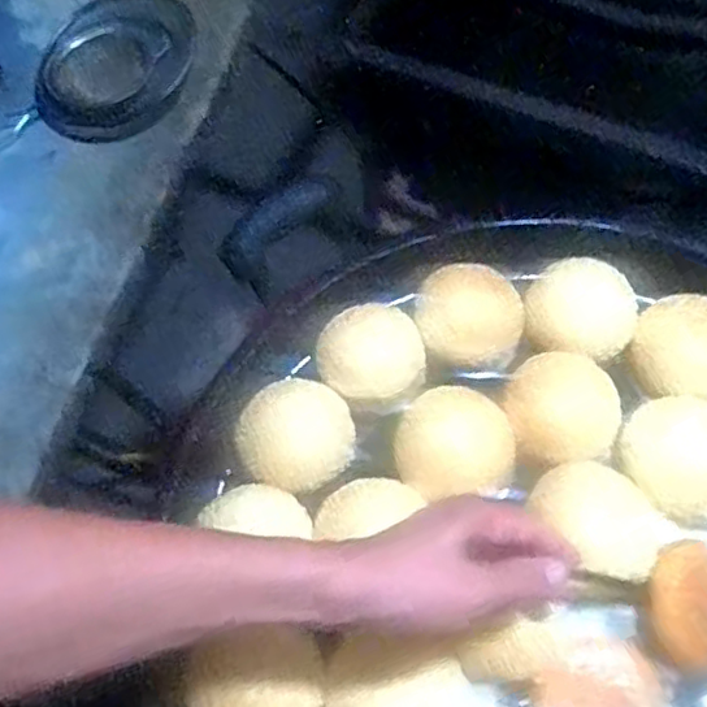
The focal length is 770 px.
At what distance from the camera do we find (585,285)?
0.682 meters

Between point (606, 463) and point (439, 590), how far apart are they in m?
0.255

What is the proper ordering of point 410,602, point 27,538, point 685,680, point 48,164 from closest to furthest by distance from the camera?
1. point 27,538
2. point 410,602
3. point 685,680
4. point 48,164

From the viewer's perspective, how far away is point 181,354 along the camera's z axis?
65.2cm

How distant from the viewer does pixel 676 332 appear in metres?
0.660

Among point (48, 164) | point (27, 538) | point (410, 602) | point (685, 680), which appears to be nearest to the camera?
point (27, 538)

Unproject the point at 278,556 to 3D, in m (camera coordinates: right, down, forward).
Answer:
(-0.040, 0.105, 0.424)

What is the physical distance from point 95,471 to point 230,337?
15.5 centimetres

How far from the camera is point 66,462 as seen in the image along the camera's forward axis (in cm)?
59.3

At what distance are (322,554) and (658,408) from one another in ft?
1.144

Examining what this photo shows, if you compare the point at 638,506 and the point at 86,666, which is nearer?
the point at 86,666

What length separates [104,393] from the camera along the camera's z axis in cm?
59.9

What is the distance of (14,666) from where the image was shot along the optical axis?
0.368 meters

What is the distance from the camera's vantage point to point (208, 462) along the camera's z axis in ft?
2.180

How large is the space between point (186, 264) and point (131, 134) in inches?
5.43

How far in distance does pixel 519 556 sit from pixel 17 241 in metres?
0.469

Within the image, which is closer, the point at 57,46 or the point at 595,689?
the point at 595,689

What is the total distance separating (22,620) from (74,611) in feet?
0.075

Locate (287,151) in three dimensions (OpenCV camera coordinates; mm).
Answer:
(-62, -192, 710)

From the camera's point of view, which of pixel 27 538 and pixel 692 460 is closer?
pixel 27 538

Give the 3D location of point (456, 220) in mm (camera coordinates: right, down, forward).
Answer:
(95, -124, 708)

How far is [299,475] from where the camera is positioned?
648mm

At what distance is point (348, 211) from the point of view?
0.701 m
